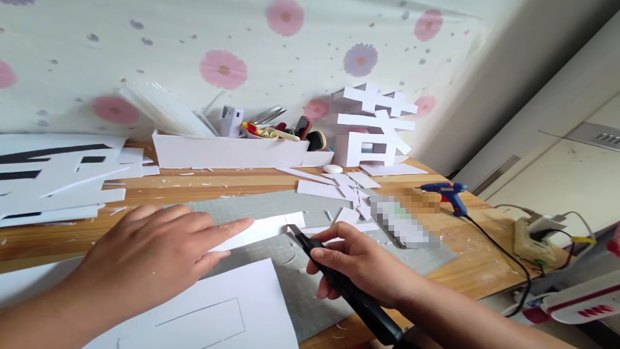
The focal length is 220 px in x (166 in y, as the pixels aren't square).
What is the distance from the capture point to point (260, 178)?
51.0cm

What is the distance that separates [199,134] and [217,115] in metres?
0.14

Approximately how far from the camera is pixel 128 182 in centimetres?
41.0

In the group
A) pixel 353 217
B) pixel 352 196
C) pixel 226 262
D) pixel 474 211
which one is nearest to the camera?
pixel 226 262

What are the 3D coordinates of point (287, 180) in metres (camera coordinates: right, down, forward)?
(-0.051, 0.018, 0.518)

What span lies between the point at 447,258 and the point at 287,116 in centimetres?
55.4

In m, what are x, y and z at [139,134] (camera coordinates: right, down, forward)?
(-0.402, -0.124, 0.551)

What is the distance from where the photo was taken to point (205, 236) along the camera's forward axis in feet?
0.64

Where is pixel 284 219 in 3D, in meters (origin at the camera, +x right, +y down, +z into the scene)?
(-0.032, 0.077, 0.282)

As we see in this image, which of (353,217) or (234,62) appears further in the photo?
(234,62)

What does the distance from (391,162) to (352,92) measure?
0.28 metres

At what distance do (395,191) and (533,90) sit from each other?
2.406ft

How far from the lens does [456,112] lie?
794mm

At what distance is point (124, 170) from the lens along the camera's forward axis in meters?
0.38

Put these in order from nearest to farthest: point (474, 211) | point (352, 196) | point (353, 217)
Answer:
point (353, 217) < point (352, 196) < point (474, 211)

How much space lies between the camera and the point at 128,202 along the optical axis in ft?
1.21

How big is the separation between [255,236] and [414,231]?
32.8 centimetres

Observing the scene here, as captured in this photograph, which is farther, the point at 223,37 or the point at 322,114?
the point at 322,114

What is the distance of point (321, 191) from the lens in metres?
0.49

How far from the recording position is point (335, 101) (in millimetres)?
604

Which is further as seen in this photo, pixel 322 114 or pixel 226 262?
pixel 322 114

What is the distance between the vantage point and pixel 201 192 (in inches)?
16.77

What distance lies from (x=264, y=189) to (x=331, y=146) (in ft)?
0.96
